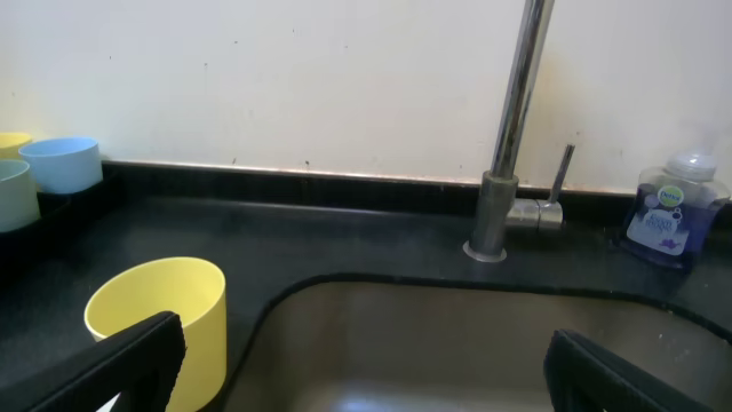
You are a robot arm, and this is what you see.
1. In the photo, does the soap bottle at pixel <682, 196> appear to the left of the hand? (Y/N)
N
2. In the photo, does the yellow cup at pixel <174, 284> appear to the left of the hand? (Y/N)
Y
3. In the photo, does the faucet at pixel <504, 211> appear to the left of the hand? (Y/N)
N
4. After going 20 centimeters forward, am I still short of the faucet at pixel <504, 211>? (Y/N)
Y
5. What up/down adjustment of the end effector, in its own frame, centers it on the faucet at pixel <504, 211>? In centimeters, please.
down 11.2 centimeters
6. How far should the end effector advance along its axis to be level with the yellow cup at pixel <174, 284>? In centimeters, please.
13.5 centimeters
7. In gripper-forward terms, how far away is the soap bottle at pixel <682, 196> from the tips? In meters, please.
0.288 meters
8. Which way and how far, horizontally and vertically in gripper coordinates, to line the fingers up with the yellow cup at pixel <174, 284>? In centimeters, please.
left 13.7 centimeters; down 9.5 centimeters
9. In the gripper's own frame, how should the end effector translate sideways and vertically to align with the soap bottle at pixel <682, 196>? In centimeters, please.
right 33.0 centimeters; down 9.7 centimeters
